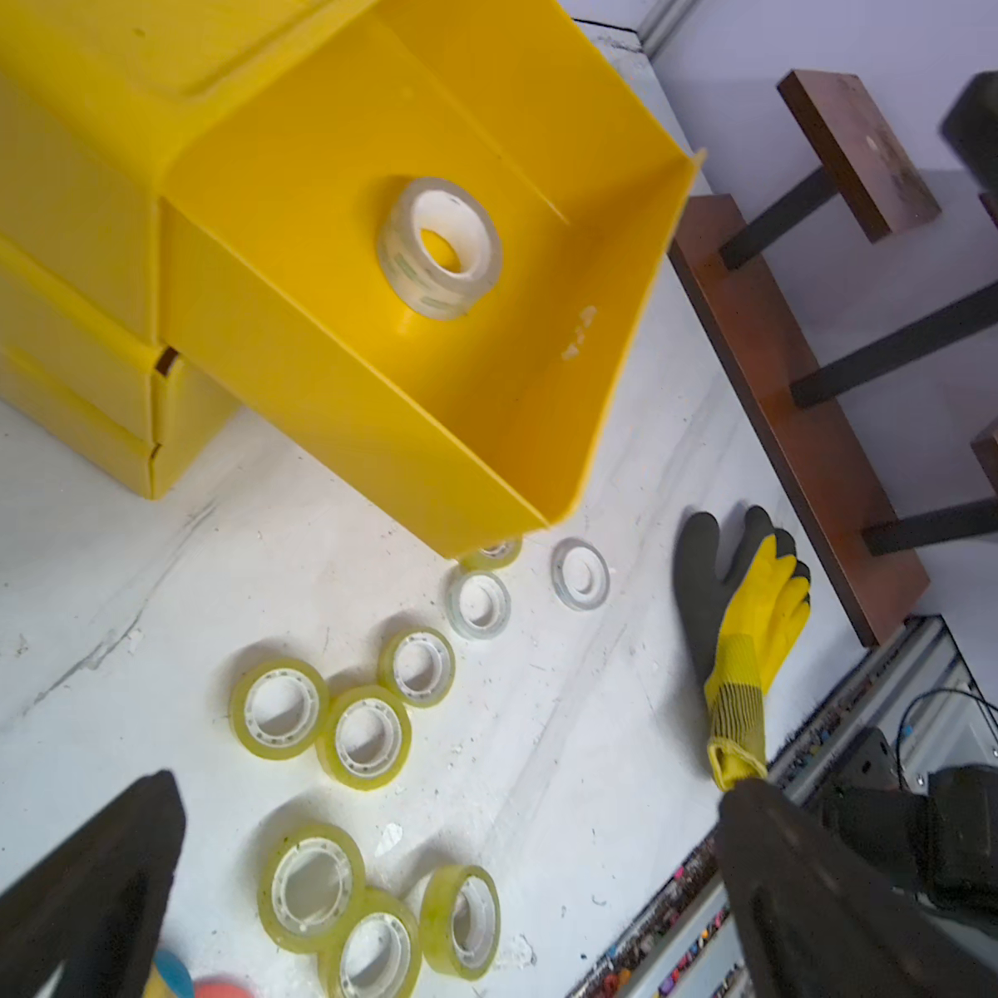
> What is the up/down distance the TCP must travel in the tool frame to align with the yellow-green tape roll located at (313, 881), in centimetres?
down by 20.1 centimeters
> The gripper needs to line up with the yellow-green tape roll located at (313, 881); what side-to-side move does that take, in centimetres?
left by 7.2 centimeters
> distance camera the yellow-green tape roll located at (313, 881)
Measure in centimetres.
around 28.0 centimeters
